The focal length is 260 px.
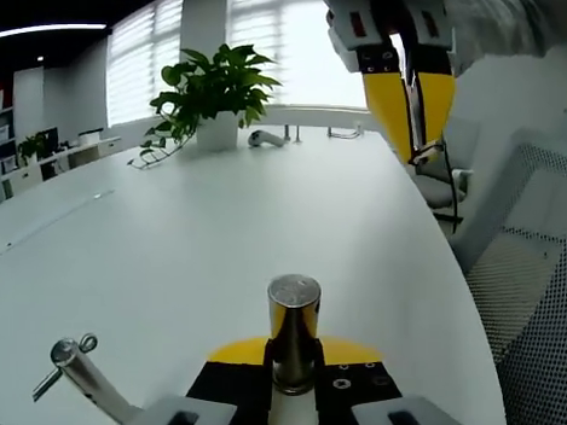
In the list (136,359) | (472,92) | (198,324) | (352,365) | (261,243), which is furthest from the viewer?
(472,92)

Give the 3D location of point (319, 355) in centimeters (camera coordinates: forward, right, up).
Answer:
(8.6, 1.4, -5.5)

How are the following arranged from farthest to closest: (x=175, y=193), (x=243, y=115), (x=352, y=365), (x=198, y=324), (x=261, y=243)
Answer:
(x=243, y=115)
(x=175, y=193)
(x=261, y=243)
(x=198, y=324)
(x=352, y=365)

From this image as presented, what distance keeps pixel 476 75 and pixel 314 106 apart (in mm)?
1564

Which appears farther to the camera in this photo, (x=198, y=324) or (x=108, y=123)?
(x=108, y=123)

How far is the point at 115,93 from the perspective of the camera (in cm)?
294.7

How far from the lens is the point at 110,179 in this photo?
0.529 meters

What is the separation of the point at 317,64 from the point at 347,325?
2379 mm

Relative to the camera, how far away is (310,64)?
80.81 inches

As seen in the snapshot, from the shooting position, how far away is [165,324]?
145 mm

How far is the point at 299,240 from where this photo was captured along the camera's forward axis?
0.251m

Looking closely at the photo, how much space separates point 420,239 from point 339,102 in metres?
2.150

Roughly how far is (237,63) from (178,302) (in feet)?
2.417

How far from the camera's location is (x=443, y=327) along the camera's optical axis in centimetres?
13.5

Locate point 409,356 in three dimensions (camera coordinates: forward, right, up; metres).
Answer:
(0.119, 0.074, -0.084)

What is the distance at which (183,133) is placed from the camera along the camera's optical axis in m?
0.687

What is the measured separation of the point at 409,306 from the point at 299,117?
2.293m

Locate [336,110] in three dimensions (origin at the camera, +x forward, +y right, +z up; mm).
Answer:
(2110, 467, 914)

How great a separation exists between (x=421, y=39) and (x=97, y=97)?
469.4cm

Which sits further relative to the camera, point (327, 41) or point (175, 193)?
point (327, 41)

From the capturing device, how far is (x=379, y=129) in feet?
6.733

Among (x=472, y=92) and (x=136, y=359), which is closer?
(x=136, y=359)

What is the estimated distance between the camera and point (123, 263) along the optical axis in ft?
0.679
